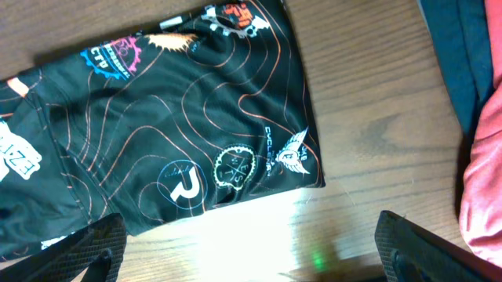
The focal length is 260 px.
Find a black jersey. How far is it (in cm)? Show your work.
Pixel: (159, 131)
Edge pixels: (120, 38), (167, 222)
Span in pixels = sqrt((167 - 120)^2 + (222 - 38)^2) = 190 px
Physical span ≈ 16.3 cm
Depth = focal length * physical span / span in pixels = 260 * 16.3 / 190 = 22.3 cm
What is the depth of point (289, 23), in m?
0.188
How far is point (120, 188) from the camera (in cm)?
22.9
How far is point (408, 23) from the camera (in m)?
0.191
